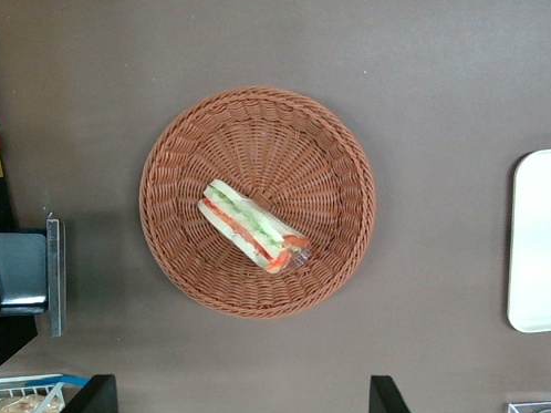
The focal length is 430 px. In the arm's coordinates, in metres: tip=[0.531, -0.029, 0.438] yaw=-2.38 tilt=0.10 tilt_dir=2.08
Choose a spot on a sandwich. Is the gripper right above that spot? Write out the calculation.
Sandwich: pixel (252, 225)
Spot straight below the gripper: (275, 202)
Offset right in the picture ≈ -0.024 m
Offset up in the picture ≈ -0.014 m
Picture right, in the arm's axes = (cos(yaw), sin(yaw)) = (cos(-2.38), sin(-2.38)) = (-0.724, -0.690)
Picture up, in the arm's axes = (-sin(yaw), cos(yaw)) = (0.690, -0.724)
Move = offset right · picture right + offset up · picture up = -0.024 · (-0.724, -0.690) + (-0.014) · (0.690, -0.724) = (0.008, 0.027) m
Goal = tip + move = (0.531, -0.029) + (0.008, 0.027) = (0.539, -0.002) m
Distance to move = √(0.008² + 0.027²) = 0.028 m
Lined up (within 0.02 m)? 0.028 ≥ 0.02, so no
